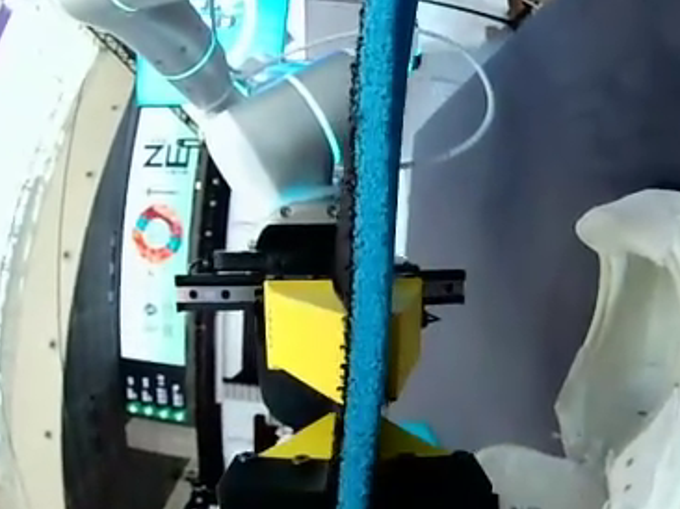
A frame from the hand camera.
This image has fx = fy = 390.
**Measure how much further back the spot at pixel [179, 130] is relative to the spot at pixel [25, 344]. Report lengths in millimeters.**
1849

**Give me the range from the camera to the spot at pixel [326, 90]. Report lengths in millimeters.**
311

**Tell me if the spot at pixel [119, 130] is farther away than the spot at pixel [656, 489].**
yep

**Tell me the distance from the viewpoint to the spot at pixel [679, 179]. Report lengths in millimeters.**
195

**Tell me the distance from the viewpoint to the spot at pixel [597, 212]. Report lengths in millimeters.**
156

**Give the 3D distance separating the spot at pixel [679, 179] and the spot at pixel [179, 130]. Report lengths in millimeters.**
7105

